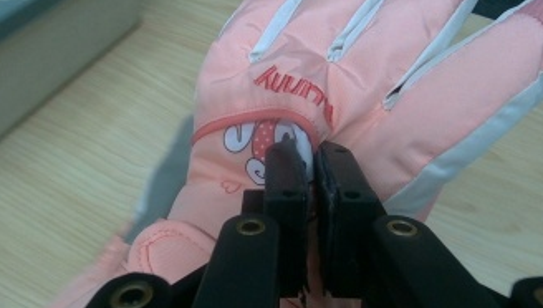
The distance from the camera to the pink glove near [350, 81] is 12 centimetres.
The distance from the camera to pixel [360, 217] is 8 centimetres.
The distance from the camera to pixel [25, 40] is 28 centimetres.
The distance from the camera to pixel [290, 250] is 8 centimetres.
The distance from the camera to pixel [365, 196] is 8 centimetres.
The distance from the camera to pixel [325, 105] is 12 centimetres.
